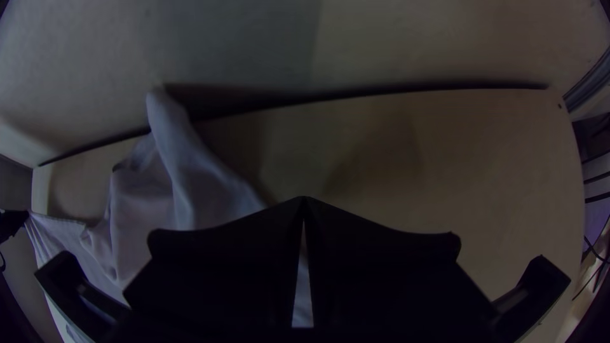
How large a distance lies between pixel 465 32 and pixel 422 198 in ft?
0.342

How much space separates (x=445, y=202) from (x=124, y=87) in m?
0.235

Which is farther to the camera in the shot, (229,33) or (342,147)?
(342,147)

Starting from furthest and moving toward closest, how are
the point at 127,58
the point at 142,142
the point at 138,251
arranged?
the point at 142,142
the point at 138,251
the point at 127,58

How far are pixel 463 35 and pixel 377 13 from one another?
0.199ft

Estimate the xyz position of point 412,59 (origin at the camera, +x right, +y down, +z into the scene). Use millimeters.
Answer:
(69, -54, 119)

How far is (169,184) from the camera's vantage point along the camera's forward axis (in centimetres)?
13.0

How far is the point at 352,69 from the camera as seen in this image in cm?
13.0

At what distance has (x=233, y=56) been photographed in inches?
4.45

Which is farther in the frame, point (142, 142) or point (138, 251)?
point (142, 142)

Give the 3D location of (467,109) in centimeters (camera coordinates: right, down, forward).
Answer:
(11.5, -2.5, 12.1)

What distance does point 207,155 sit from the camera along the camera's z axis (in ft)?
0.392

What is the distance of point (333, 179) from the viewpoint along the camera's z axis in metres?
0.124

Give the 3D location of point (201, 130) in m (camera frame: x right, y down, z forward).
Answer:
(-0.075, -0.011, 0.148)

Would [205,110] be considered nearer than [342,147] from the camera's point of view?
No

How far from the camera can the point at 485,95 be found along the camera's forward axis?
0.121 metres

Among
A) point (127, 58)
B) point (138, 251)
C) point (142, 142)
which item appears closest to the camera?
point (127, 58)

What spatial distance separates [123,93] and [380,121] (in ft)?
0.628

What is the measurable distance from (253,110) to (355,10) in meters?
0.097

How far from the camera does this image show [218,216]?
0.383ft

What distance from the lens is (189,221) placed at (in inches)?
4.37

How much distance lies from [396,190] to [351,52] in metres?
0.083

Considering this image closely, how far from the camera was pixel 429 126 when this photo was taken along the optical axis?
123mm
